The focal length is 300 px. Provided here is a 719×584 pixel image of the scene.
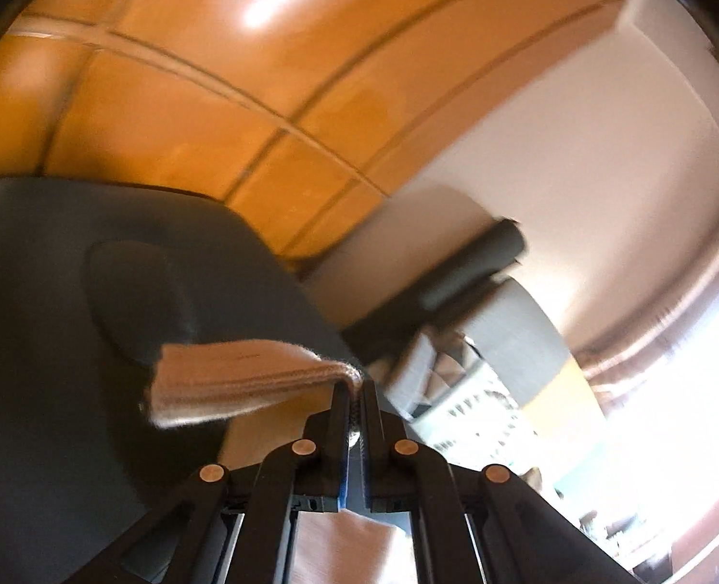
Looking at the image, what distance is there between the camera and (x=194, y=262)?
0.328m

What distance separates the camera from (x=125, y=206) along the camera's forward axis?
0.917 feet

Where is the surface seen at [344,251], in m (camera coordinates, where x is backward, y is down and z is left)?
(-1.302, -0.179, 0.066)

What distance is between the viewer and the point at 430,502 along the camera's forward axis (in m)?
0.056

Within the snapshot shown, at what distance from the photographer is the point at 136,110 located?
25.1 centimetres

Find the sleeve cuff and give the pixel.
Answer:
(235, 379)

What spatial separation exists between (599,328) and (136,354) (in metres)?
1.457

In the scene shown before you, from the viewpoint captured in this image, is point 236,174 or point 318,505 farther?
point 236,174

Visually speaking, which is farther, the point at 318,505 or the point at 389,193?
the point at 389,193

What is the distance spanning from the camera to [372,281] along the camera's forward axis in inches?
49.45

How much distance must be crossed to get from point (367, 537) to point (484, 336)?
802 millimetres

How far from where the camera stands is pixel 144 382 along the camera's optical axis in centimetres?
18.6

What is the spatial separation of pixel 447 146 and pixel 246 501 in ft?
4.244

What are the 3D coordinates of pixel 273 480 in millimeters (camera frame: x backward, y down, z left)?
(-62, 48, 22)

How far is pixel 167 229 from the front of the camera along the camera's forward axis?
32.3 cm

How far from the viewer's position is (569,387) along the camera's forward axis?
827 mm

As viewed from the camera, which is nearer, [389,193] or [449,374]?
[449,374]

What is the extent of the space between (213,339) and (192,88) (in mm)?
343
